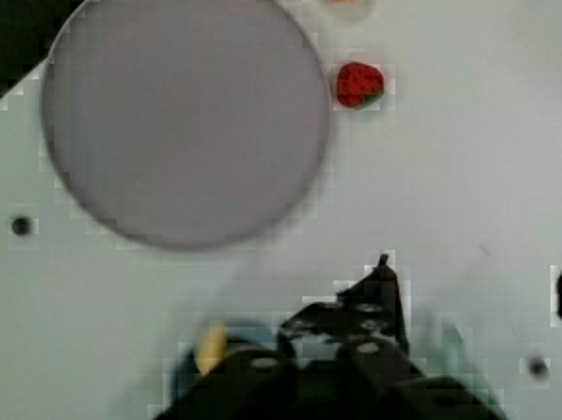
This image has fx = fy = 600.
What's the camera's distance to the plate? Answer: About 52.0cm.
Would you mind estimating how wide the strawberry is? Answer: About 4.3cm.
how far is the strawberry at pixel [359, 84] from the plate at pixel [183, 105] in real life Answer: About 15.5cm.
